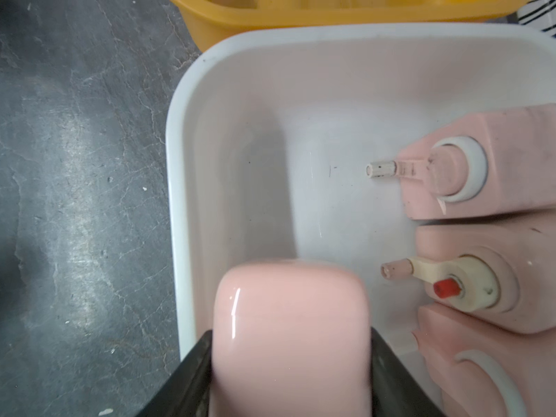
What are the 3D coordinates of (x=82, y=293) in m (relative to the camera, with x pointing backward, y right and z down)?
(-0.168, -0.135, 0.055)

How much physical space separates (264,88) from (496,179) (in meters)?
0.132

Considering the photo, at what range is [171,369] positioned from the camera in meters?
0.169

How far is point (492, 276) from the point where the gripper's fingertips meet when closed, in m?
0.107

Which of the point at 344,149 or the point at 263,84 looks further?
the point at 344,149

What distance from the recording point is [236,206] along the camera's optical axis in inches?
6.99

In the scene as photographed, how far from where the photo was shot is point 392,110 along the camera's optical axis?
6.95 inches

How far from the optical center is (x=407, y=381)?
0.064 metres

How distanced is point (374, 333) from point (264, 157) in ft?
0.440

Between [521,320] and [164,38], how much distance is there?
28.4cm

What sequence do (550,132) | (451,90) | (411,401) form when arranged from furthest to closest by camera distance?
(451,90) > (550,132) > (411,401)

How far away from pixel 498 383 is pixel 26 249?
29.4cm

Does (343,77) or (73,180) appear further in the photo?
(73,180)

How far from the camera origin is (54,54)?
178 millimetres

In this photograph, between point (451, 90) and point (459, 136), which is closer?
point (459, 136)

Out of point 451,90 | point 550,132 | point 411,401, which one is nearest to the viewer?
point 411,401

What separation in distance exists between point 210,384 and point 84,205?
0.159m

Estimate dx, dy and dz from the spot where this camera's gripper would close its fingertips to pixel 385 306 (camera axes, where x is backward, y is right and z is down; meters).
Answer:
(-0.085, 0.080, 0.022)

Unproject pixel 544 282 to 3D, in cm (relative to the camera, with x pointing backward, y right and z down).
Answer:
(-10.2, 12.3, 3.2)

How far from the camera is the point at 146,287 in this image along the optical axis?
17.2 cm

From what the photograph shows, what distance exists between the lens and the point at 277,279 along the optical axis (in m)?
0.076

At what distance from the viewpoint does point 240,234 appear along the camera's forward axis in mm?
176

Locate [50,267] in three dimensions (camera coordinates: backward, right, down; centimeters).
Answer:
(-16.8, -15.6, 3.8)

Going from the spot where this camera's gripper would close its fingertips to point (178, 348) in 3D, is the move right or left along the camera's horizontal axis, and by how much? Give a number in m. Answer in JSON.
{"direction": "left", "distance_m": 0.076}

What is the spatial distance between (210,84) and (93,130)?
4.57 inches

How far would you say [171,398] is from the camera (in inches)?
2.52

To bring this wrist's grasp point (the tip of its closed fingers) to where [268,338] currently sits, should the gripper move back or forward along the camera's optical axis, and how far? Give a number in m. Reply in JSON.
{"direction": "back", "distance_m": 0.023}
